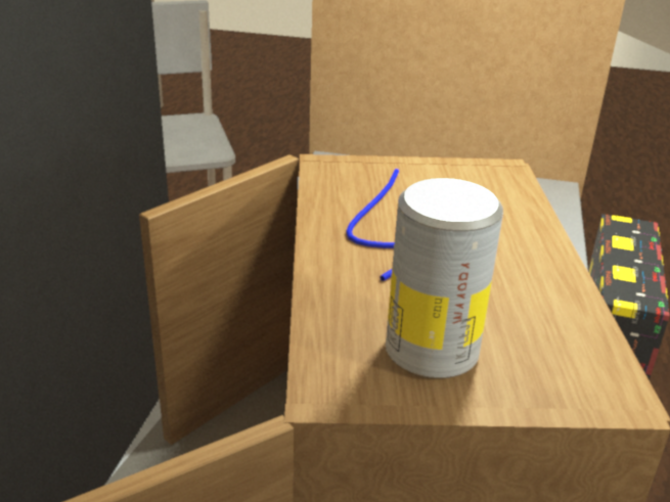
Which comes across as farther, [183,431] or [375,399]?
[183,431]

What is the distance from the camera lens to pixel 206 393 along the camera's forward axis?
856mm

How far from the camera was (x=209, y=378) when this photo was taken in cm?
85.0

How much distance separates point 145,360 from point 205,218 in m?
1.056

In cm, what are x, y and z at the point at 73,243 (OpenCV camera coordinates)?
(-45.8, -1.3, 133.3)

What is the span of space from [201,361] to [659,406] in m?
0.483

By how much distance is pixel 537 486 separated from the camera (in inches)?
20.09

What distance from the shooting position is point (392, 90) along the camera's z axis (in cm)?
146.2

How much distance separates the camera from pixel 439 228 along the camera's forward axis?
457mm

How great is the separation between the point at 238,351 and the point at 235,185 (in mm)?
208

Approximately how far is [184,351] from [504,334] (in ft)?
1.220

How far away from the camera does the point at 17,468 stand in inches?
49.60

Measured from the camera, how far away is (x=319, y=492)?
1.675 ft

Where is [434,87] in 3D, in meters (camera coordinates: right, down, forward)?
(0.186, -0.307, 1.442)

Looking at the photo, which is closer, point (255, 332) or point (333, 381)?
point (333, 381)

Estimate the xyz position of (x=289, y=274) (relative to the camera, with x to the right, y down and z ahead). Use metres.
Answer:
(-0.052, 0.027, 0.891)

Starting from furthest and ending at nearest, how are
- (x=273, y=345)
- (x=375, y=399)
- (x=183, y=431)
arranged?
(x=273, y=345) > (x=183, y=431) > (x=375, y=399)

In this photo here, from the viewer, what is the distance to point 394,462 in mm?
497

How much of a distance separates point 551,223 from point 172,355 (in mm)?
401

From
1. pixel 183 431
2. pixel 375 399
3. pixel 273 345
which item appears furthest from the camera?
pixel 273 345

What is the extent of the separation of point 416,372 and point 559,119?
1026 mm

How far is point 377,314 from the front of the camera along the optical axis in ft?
1.909
